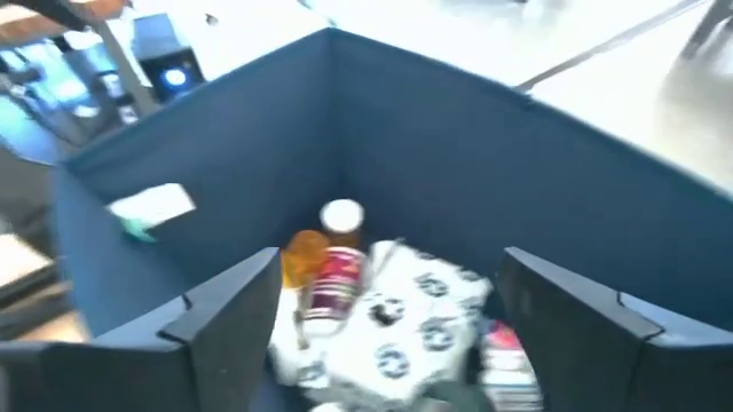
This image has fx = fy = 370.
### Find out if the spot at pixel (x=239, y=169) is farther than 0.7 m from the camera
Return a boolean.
False

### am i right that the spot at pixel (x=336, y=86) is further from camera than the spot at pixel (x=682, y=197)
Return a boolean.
True

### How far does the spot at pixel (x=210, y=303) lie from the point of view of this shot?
Around 0.071 m

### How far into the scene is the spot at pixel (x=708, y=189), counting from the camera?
Around 0.207 m

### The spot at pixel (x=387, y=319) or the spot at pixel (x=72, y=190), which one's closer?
The spot at pixel (x=72, y=190)

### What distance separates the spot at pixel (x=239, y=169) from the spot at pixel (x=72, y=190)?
Around 0.139 m

